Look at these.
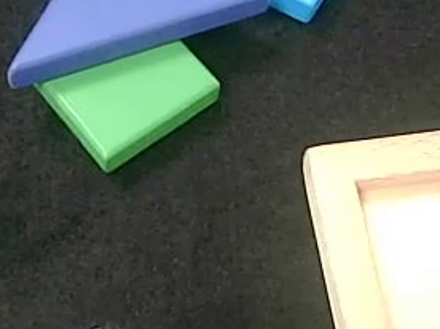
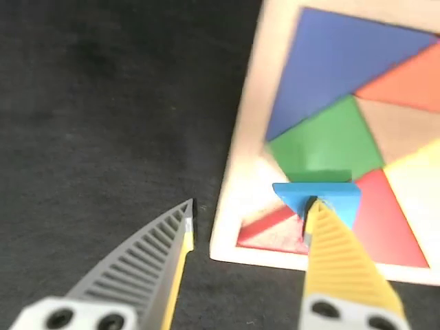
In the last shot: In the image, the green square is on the right.
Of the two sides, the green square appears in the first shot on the left.
